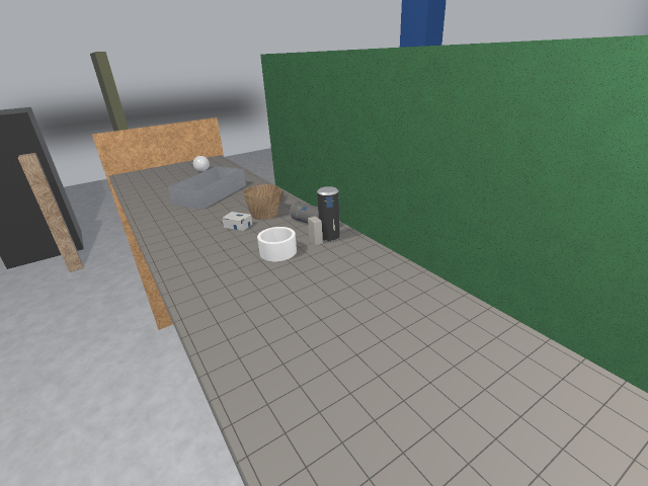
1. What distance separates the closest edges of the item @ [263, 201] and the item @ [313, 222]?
0.183 meters
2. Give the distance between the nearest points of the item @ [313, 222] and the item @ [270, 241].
0.046 meters
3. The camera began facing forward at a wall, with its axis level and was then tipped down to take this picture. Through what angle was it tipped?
28°
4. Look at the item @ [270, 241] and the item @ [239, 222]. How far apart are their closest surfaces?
0.125 meters
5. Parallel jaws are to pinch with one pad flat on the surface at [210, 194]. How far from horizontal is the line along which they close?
0°
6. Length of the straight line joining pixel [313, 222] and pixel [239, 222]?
0.239 meters
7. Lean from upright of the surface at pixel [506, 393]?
90°
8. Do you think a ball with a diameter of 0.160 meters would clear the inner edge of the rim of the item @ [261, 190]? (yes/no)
no
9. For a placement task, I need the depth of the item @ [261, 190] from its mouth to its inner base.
0.074 meters
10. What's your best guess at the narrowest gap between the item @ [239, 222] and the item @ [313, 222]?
0.202 meters
